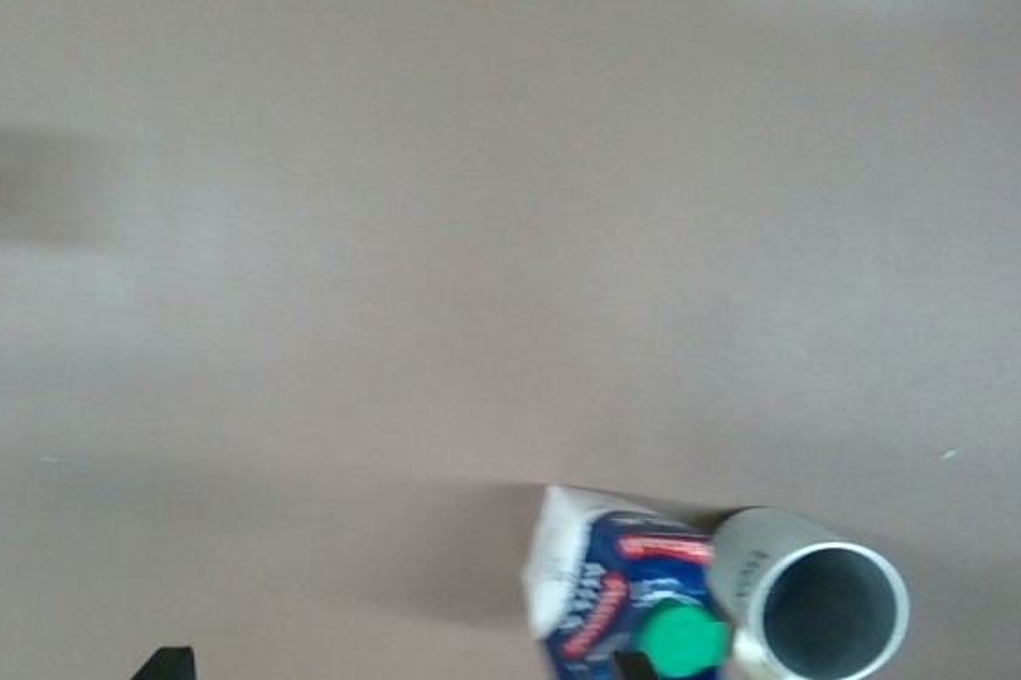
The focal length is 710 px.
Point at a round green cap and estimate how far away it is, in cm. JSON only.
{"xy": [680, 637], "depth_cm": 28.4}
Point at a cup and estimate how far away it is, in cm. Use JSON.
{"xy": [829, 617], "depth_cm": 42.7}
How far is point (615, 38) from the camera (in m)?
0.443
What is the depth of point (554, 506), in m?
0.460
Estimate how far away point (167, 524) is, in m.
0.497
